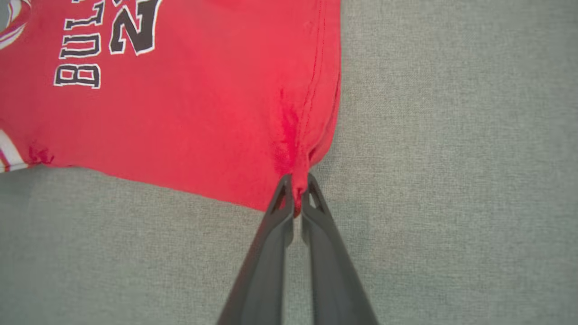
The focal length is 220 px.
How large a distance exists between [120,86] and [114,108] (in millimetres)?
21

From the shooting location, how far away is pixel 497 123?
17.0cm

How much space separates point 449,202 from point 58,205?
1.128 ft

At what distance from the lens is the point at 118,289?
189 mm

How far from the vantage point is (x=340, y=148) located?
0.586 feet

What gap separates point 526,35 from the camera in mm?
179

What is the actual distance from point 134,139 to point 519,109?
1.048ft

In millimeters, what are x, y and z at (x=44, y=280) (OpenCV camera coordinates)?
(-237, 115, 201)

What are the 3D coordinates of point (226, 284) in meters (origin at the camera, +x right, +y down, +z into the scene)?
(-0.049, 0.098, 0.178)

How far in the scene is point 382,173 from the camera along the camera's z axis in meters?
0.173

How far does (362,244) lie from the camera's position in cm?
16.9

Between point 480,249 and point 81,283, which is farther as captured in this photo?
point 81,283

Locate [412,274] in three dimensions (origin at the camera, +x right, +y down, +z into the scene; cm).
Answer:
(9.2, 8.4, 16.4)

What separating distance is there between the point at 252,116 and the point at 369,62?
10.9cm

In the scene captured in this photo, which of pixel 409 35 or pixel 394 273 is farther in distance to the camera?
pixel 409 35

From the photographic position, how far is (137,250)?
18.8 centimetres

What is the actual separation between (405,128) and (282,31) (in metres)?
0.127

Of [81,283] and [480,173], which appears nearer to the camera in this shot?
[480,173]

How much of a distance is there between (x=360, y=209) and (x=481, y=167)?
3.87 inches

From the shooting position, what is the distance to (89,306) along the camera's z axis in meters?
0.193

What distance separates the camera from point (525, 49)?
17.7cm
